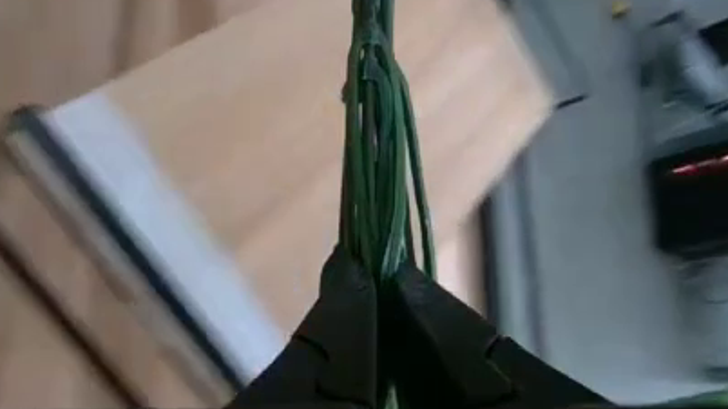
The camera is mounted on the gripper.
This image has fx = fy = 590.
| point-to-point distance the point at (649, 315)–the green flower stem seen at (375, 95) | 2.9 m |
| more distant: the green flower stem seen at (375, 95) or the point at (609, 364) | the point at (609, 364) |
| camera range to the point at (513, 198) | 2.2 m |
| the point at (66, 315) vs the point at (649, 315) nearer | the point at (66, 315) |
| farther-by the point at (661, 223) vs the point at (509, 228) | 0.7 m |
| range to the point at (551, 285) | 2.3 m |
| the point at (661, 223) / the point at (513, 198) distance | 1.1 m |
